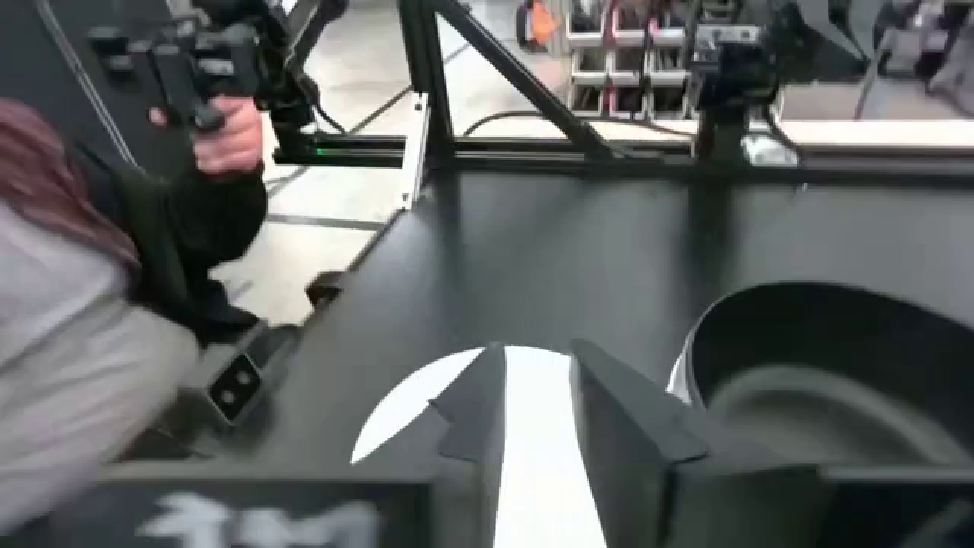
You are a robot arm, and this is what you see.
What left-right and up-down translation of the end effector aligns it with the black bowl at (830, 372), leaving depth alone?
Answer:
17.7 cm right, 8.9 cm down
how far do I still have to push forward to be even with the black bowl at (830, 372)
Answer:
13.9 cm
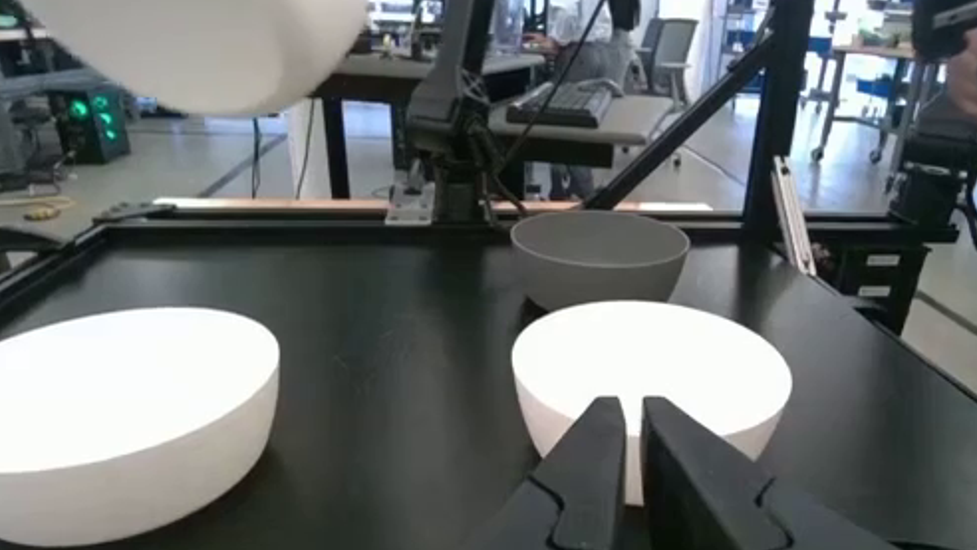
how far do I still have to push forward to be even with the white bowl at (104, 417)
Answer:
22.6 cm
